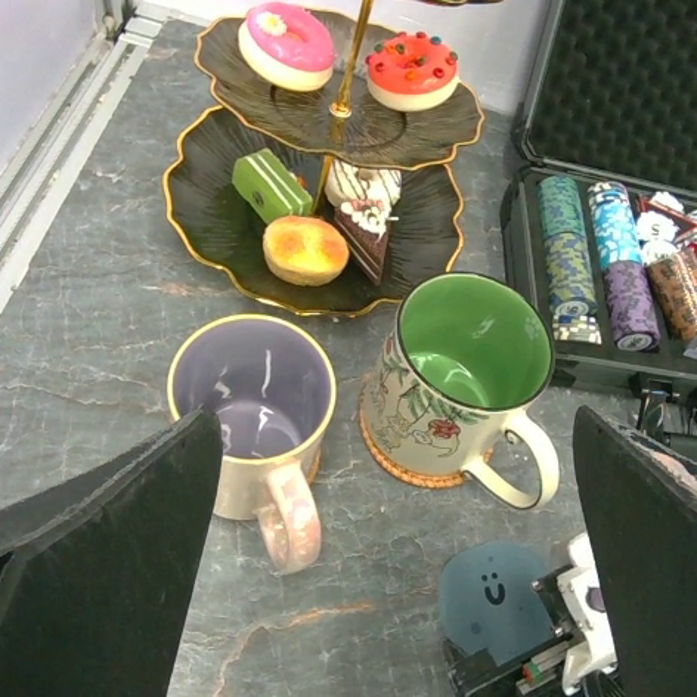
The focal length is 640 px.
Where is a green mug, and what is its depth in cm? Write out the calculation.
Pixel: (464, 356)
Edge pixels: (448, 486), (497, 280)
Apparent size = sqrt((497 - 448)^2 + (486 - 280)^2) = 212 px
Actual size ≈ 15.2 cm
Depth = focal length * actual size / apparent size = 640 * 15.2 / 212 = 45.9 cm
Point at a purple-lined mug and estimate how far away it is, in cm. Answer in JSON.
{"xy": [251, 372], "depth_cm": 39.0}
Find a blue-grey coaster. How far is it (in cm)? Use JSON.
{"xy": [491, 607], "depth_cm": 42.4}
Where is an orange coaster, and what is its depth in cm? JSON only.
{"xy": [430, 482], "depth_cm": 45.6}
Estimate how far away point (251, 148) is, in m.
0.56
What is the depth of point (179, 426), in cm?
12.8
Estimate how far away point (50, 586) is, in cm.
7.6
